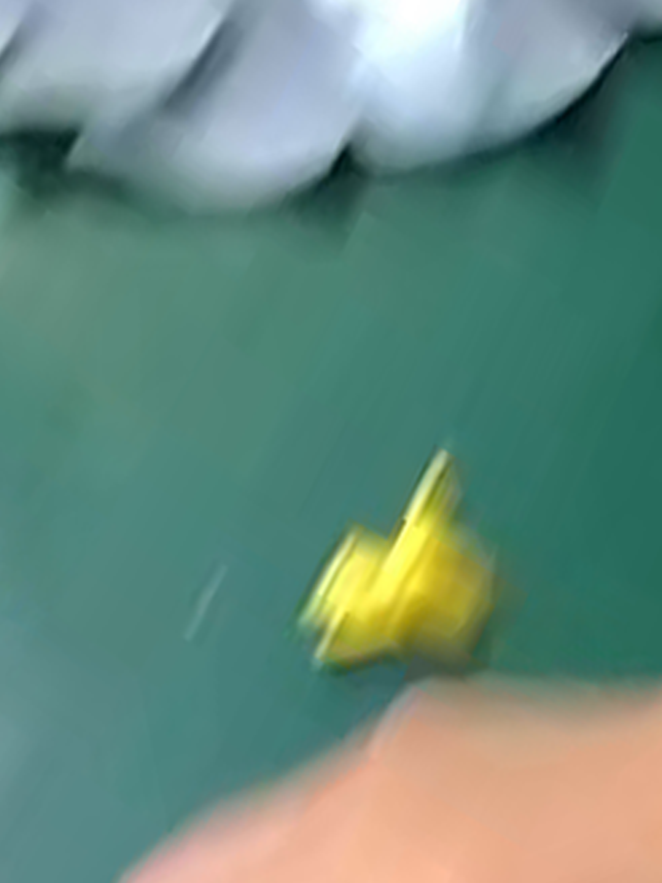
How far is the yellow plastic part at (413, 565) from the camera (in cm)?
40.8
